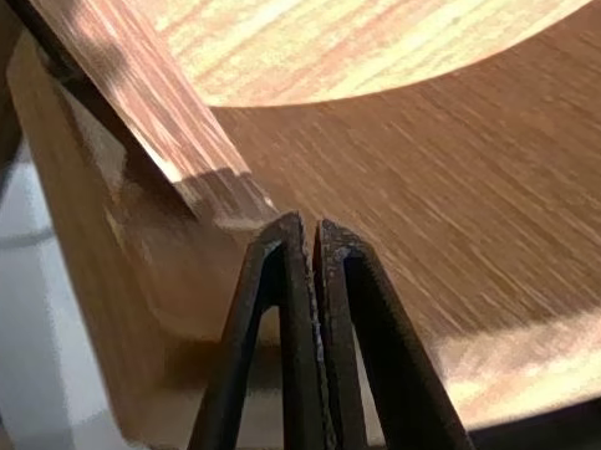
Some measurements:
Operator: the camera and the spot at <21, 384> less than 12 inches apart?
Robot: no
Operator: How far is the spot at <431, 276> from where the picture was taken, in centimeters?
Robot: 18.5 centimeters
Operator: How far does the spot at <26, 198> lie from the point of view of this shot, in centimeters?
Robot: 45.9 centimeters
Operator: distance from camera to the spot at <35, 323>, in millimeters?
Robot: 497 millimeters
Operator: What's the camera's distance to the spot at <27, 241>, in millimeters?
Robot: 471 millimeters
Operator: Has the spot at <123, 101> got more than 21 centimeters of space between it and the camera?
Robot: no
